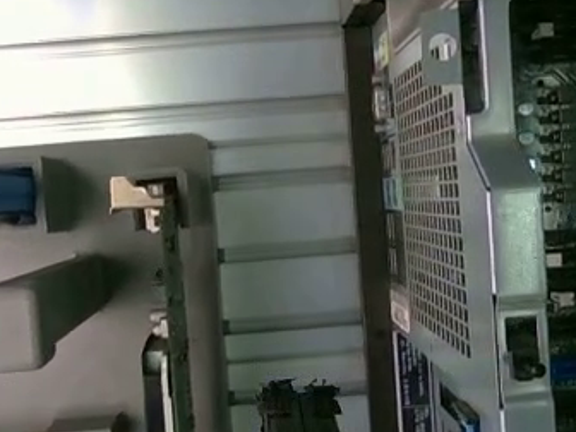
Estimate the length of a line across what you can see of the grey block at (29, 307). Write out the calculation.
Physical size ≈ 3.0 cm
Edge pixels: (21, 277), (45, 362)
Apparent size = √((45 − 21)² + (362 − 277)²) = 88 px
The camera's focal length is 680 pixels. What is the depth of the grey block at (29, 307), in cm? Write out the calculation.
Depth = focal length × physical size / apparent size = 680 × 3.0 / 88 = 23.2 cm
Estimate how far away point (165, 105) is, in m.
0.37
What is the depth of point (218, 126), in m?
0.37
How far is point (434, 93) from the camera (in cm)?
25.3
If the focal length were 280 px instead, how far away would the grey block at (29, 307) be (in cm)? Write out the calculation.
Depth = focal length × physical size / apparent size = 280 × 3.0 / 88 = 9.5 cm
